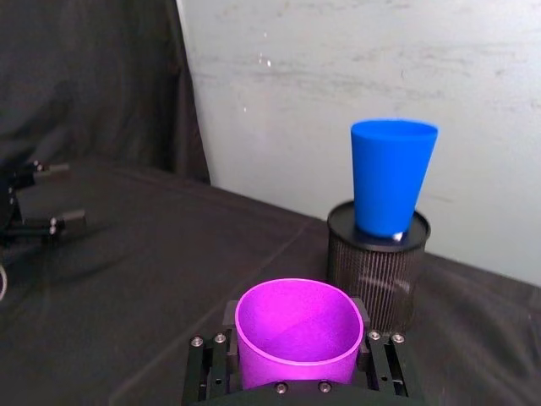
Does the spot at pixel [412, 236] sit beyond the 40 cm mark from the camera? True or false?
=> false
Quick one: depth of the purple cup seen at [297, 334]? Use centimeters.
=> approx. 16.5 cm
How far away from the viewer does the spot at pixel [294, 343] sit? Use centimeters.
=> approx. 16.6 cm
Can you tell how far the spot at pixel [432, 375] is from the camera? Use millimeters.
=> approx. 260 mm
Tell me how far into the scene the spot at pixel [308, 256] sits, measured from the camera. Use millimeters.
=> approx. 404 mm
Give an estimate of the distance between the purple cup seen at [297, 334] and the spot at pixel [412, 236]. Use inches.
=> approx. 5.7 in
